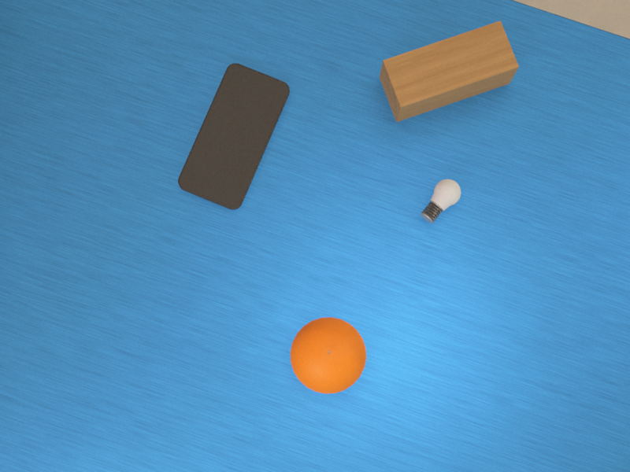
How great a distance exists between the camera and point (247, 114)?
4.190ft

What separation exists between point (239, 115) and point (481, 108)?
0.254 meters

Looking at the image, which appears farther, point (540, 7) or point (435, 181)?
point (540, 7)

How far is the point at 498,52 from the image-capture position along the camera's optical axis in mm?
1241

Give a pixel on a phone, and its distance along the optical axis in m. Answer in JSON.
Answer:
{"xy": [234, 136], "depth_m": 1.273}

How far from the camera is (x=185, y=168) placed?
49.85 inches

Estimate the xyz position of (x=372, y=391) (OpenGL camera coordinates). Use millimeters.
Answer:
(57, -156, -1237)

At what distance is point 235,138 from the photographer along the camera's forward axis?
4.175 feet

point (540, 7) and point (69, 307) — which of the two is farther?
point (540, 7)

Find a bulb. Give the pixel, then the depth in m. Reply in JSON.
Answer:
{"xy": [442, 199], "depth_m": 1.248}

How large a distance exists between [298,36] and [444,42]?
0.160 metres

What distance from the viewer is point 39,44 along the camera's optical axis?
4.252 feet

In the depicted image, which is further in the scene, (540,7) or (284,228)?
(540,7)

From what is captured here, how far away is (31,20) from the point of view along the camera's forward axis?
4.266 ft

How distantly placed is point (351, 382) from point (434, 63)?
0.330m

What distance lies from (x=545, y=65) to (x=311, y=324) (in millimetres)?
376

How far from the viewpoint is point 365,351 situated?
120.4cm

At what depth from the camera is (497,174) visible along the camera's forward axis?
127.8cm

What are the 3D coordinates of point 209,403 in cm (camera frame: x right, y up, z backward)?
(-10.5, -16.7, -123.3)
